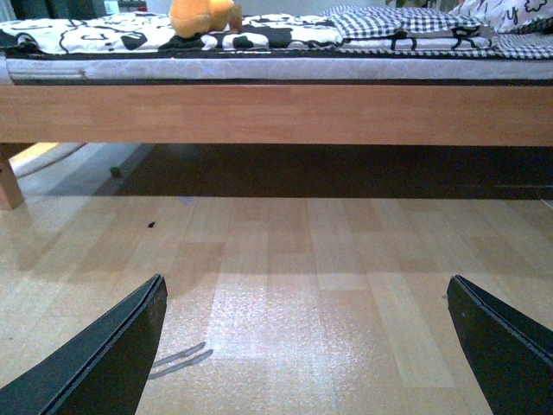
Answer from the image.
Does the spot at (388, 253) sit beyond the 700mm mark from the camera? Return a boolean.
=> True
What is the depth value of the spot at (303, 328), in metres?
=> Close to 0.765m.
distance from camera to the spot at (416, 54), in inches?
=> It's roughly 37.0in from the lens.
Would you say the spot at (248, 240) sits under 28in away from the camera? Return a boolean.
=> False
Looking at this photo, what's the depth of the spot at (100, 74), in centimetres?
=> It's roughly 94.2cm from the lens.
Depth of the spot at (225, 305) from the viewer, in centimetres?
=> 82.6cm, roughly.
